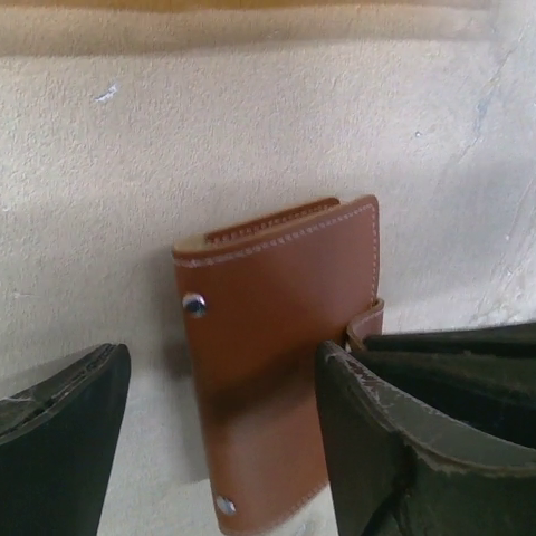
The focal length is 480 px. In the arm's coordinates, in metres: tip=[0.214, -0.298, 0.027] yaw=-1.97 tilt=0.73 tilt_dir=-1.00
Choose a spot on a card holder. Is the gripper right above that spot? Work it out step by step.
Card holder: pixel (277, 274)
Going straight down, the gripper lands at: (218, 353)
Error right in the image ~ 0.016 m
Error up in the image ~ 0.025 m
Image right, in the arm's axes = (cos(yaw), sin(yaw)) = (cos(-1.97), sin(-1.97)) = (-0.389, -0.921)
Image up, in the arm's axes = (-sin(yaw), cos(yaw)) = (0.921, -0.389)
Move = error right * image right + error up * image up = 0.016 * (-0.389, -0.921) + 0.025 * (0.921, -0.389) = (0.017, -0.024) m
Goal = tip + move = (0.214, -0.298) + (0.017, -0.024) = (0.231, -0.322) m
Length of the move = sqrt(0.017**2 + (-0.024)**2) = 0.029 m
Lined up (within 0.02 m)? 0.029 >= 0.02, so no
